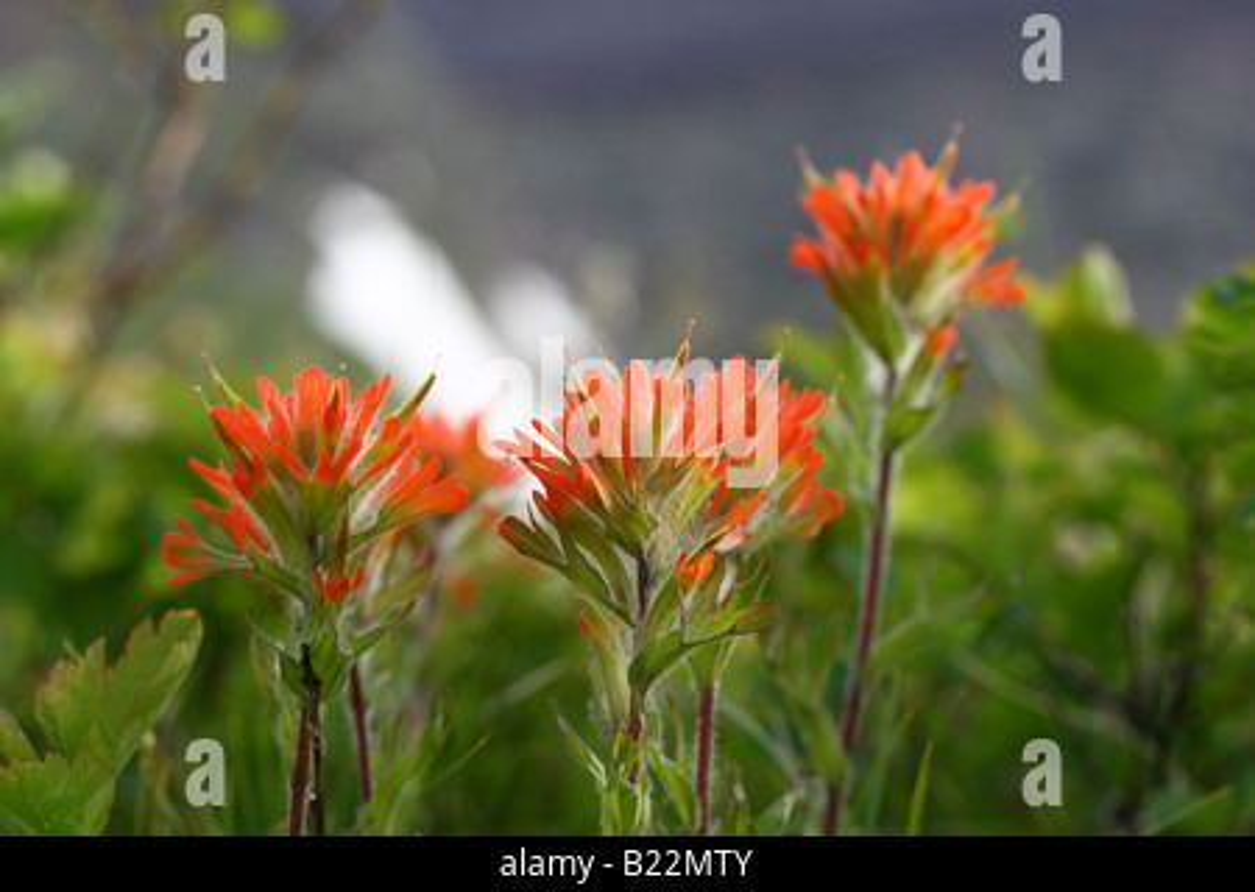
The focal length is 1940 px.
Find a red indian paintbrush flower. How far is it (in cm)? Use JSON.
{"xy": [670, 469], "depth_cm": 32.1}
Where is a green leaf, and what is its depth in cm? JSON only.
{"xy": [118, 689], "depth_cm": 35.2}
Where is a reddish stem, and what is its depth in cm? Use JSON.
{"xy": [868, 603], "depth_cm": 38.2}
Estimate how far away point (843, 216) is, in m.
0.371
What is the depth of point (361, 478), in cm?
32.4
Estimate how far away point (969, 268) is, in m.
0.374
